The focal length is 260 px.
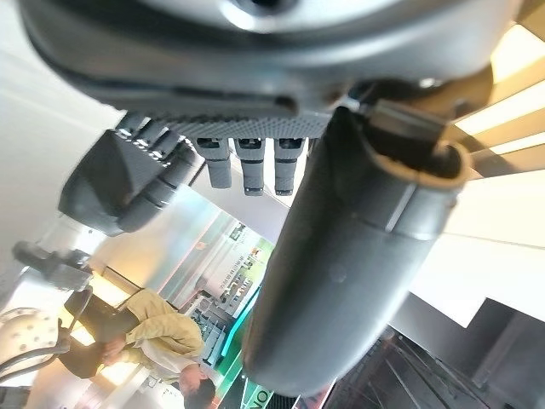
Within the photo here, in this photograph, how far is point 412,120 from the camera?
5.5 centimetres

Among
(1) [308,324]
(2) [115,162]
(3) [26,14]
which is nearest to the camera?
(3) [26,14]

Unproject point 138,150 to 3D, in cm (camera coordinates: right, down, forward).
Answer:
(-11.6, -5.3, 21.5)

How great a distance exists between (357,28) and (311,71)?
0.041 feet

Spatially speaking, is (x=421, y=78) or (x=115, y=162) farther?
(x=115, y=162)

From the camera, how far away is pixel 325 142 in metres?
0.06

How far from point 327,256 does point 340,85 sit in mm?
41

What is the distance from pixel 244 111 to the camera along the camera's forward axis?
6.9 centimetres

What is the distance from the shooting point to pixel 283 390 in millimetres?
86

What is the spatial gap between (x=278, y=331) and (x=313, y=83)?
66 millimetres

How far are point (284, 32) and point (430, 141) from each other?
1.50 inches

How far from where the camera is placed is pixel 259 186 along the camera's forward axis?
18.4 centimetres

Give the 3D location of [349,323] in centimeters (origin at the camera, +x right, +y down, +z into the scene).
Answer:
(1.8, 2.8, 6.8)

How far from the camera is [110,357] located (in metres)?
1.67

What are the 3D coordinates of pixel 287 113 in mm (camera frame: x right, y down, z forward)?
(2, -28, 73)

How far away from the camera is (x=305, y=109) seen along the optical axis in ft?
0.23

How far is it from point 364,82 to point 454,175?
0.03m

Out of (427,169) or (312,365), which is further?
(312,365)

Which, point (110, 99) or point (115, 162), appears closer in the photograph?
point (110, 99)

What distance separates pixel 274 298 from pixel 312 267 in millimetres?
17

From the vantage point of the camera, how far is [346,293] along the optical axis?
0.06 meters

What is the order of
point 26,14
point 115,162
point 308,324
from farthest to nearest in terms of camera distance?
1. point 115,162
2. point 308,324
3. point 26,14

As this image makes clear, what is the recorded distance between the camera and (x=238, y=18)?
50mm
